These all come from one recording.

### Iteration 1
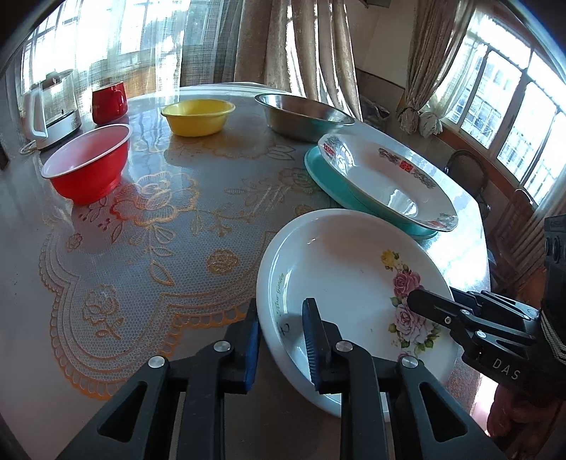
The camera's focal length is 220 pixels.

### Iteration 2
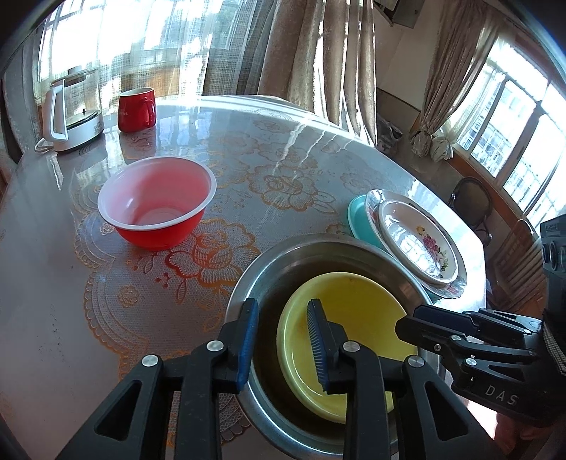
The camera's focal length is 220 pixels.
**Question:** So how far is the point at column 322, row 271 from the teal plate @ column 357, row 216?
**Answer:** 5.6 inches.

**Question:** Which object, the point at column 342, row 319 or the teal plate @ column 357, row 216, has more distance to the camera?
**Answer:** The teal plate @ column 357, row 216.

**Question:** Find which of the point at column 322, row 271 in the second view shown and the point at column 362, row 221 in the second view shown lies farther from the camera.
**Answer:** The point at column 362, row 221 in the second view shown.

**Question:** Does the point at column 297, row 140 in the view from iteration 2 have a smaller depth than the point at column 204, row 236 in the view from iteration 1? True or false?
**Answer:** False.

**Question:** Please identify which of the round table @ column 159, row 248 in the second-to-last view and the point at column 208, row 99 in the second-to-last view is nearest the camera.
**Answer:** The round table @ column 159, row 248 in the second-to-last view.

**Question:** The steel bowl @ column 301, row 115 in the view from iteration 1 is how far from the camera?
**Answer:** 10.3 inches.

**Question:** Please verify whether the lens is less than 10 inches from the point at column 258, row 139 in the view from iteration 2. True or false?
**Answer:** False.

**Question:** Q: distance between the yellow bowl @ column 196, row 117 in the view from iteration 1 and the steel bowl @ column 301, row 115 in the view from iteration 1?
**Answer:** 5.6 inches.

